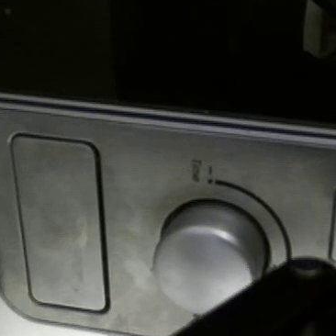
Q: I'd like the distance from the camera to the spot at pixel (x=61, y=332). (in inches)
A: 12.8 inches
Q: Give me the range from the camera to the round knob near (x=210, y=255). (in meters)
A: 0.190 meters
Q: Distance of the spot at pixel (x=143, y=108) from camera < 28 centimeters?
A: yes
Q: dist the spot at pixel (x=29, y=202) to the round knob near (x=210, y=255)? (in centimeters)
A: 6.5 centimeters
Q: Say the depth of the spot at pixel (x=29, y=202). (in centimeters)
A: 22.2 centimeters
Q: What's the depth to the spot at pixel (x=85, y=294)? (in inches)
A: 9.0 inches
